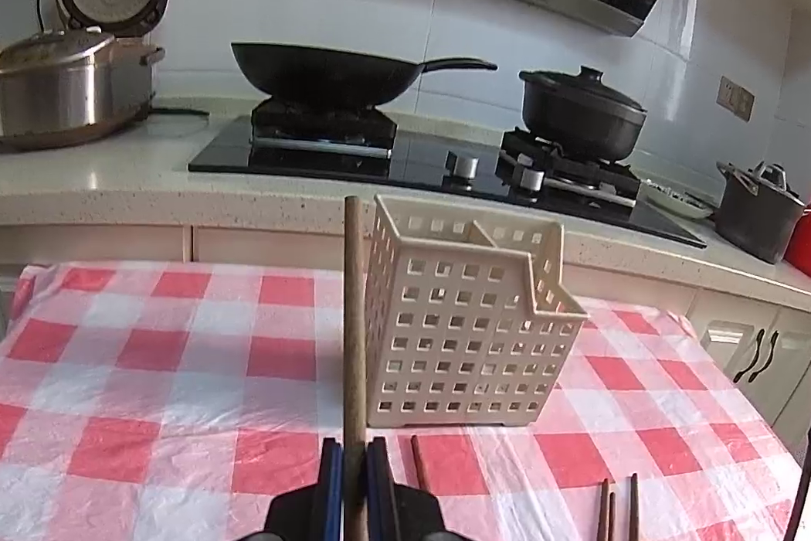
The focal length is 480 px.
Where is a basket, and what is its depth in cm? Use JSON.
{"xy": [474, 321], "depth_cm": 29.9}
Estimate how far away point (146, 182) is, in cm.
47.8
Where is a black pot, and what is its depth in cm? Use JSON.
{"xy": [578, 112], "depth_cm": 65.8}
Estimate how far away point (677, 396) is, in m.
0.431
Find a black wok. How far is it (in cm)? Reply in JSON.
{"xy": [299, 74], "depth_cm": 59.5}
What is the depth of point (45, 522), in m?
0.230
